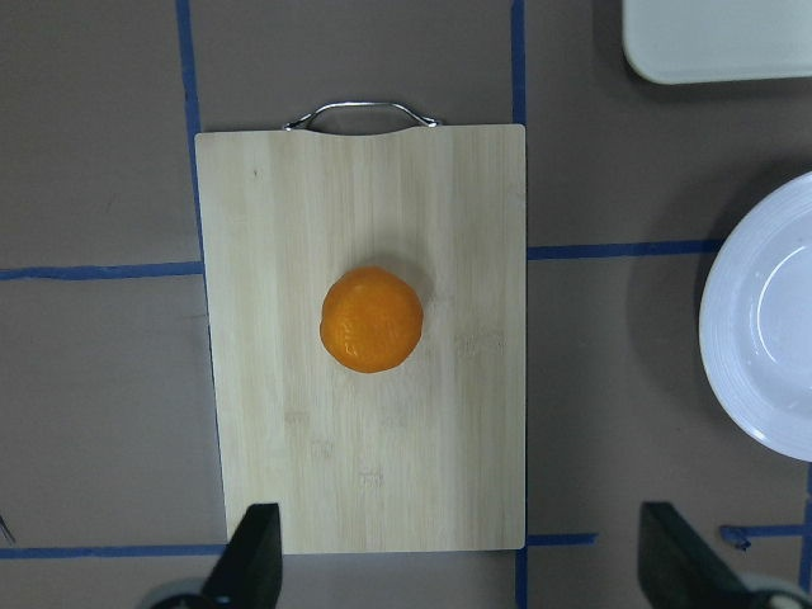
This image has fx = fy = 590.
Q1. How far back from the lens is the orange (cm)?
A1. 38.3 cm

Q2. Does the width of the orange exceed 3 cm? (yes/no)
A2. Yes

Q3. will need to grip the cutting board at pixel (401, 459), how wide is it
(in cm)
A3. 24.4 cm

